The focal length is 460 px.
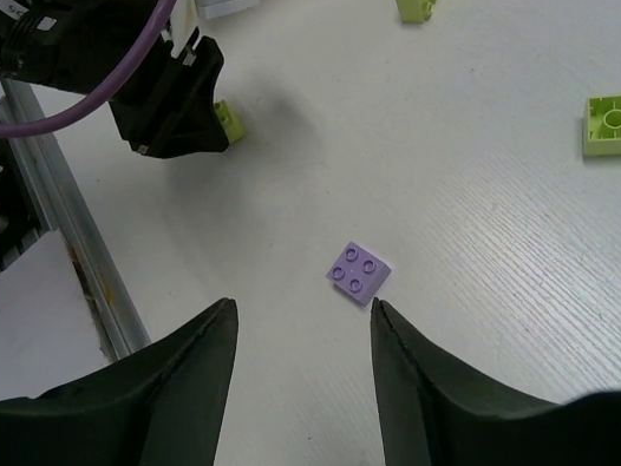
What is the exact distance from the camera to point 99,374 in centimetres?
8.6

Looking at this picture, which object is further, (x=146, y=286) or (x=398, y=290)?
(x=146, y=286)

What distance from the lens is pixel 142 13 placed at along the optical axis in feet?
0.988

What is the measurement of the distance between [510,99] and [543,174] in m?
0.064

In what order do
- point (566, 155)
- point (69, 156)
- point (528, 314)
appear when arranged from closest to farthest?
point (528, 314)
point (566, 155)
point (69, 156)

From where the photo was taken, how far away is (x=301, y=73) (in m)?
0.422

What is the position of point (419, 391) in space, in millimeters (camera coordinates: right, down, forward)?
(19, 27, 76)

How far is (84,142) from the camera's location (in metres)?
0.514

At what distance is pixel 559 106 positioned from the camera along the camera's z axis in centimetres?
32.0

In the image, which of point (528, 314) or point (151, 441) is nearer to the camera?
point (151, 441)

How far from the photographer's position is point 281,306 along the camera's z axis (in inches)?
13.95

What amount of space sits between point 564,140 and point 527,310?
120 mm

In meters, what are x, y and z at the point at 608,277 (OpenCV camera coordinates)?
(0.182, 0.027, 0.273)

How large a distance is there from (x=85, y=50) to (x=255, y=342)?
22.5 cm

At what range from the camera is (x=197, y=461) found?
100mm

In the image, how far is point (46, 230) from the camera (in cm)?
49.1

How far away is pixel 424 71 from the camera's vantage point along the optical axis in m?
0.372

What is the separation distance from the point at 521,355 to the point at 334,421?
0.130 meters

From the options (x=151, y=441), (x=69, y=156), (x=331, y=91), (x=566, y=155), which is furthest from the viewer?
(x=69, y=156)

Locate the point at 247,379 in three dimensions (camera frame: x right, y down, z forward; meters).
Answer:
(-0.048, 0.111, 0.346)

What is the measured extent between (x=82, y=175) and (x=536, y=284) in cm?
44.9

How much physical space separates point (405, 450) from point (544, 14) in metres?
0.367
